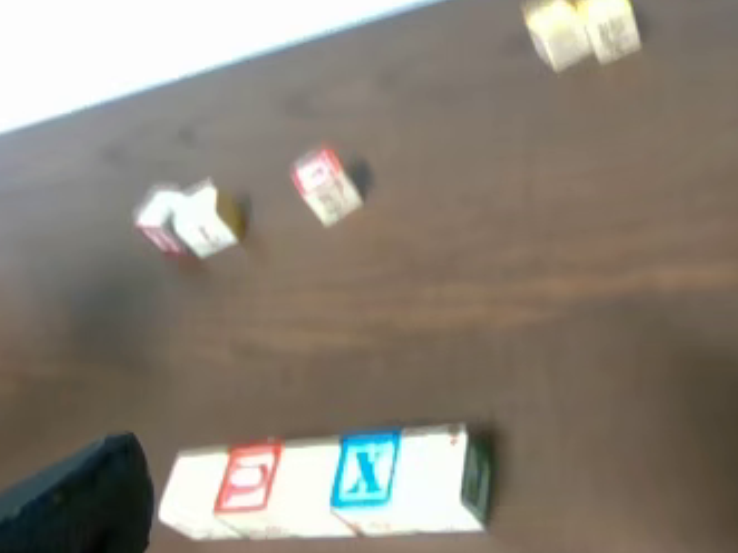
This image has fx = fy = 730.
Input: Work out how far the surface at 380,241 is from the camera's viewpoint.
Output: Approx. 17.4 inches
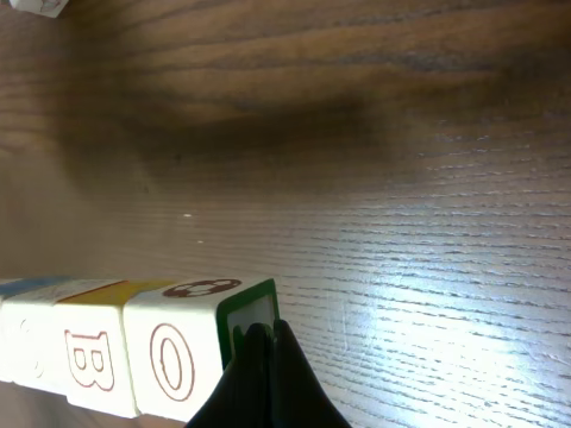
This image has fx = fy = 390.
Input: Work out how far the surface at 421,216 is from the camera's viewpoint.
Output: Approx. 6.3 inches
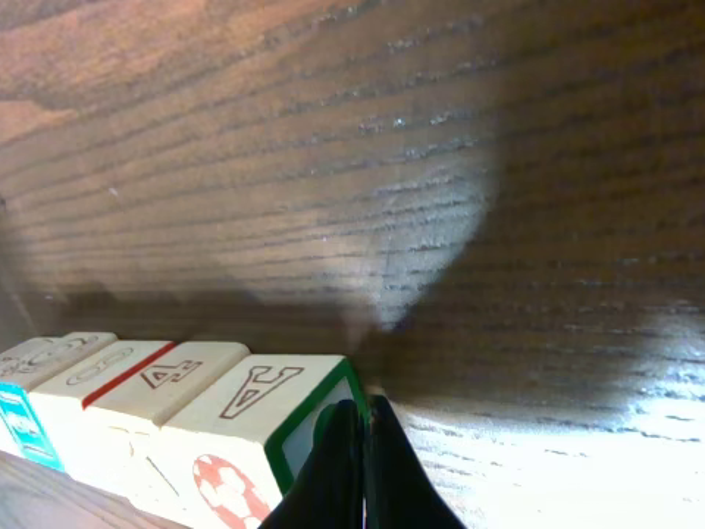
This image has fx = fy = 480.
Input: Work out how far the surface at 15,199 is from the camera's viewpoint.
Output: Approx. 6.0 inches
